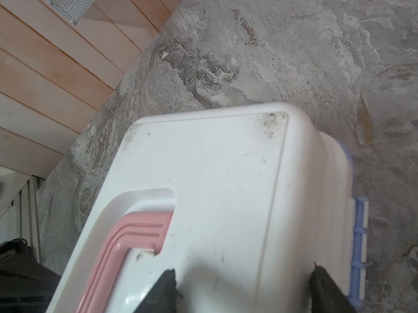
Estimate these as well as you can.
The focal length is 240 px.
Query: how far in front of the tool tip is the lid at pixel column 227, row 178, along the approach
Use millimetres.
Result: 26 millimetres
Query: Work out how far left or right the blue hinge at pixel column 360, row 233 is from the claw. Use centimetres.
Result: right 5.8 centimetres
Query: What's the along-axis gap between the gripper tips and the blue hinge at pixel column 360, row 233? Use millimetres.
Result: 20 millimetres
